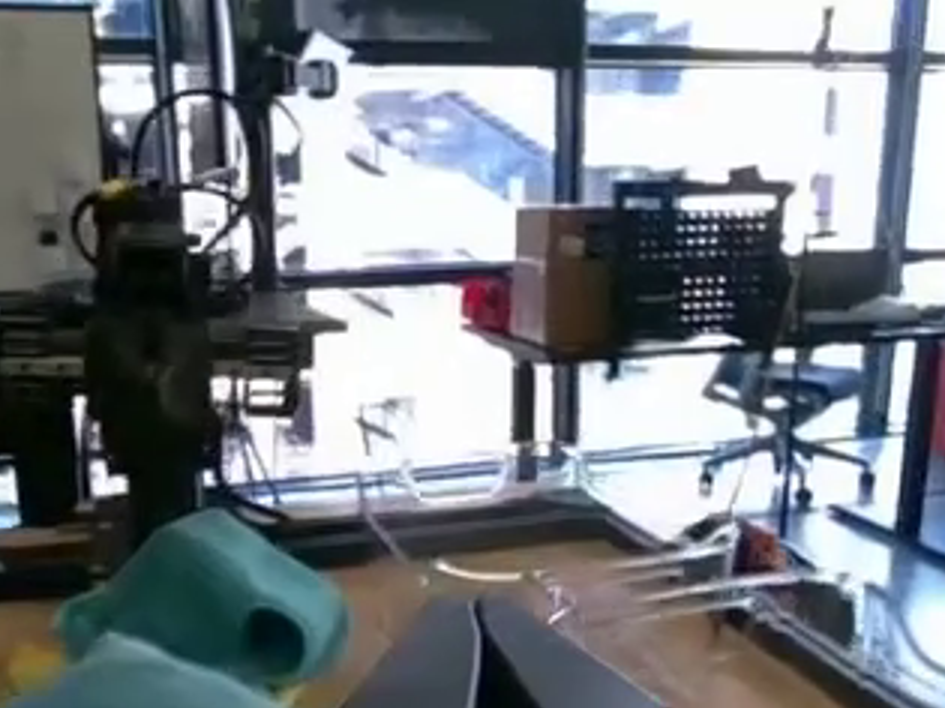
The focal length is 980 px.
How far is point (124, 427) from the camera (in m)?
0.554
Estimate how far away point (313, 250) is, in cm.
400.0
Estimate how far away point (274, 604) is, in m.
0.510
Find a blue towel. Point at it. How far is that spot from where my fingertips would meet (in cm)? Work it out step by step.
Where the fingertips would meet: pixel (485, 638), depth: about 10.9 cm
Blue towel: pixel (214, 598), depth: about 52.7 cm
Ahead = object depth - fingertip depth = 52.7 - 10.9 = 41.8 cm
Right of the fingertips: about -10.6 cm
Down from the fingertips: about 5.0 cm
Straight-line distance = sqrt(ahead^2 + right^2 + down^2) = sqrt(41.8^2 + (-10.6)^2 + 5.0^2) = 43.4 cm
